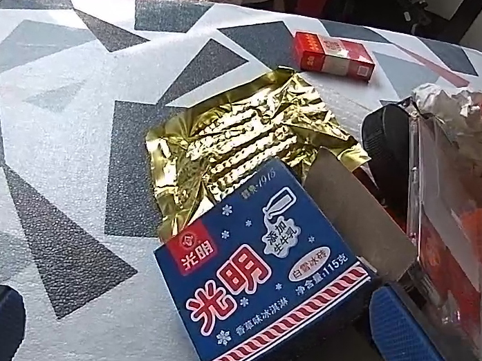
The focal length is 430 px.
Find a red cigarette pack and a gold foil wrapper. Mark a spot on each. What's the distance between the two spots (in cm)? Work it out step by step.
Red cigarette pack: at (332, 55), depth ≈ 44.3 cm
Gold foil wrapper: at (252, 140), depth ≈ 26.5 cm
Gap across the image ≈ 15.7 cm
Depth gap = 44.3 - 26.5 = 17.8 cm
Total distance = sqrt(gap across the image^2 + depth gap^2) = sqrt(15.7^2 + 17.8^2) = 23.7 cm
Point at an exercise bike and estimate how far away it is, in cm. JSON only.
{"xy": [479, 1], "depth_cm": 91.0}
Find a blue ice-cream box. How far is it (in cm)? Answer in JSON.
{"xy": [266, 292], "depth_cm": 17.9}
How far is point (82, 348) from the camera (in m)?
0.202
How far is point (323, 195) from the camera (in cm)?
20.8
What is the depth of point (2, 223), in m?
0.253
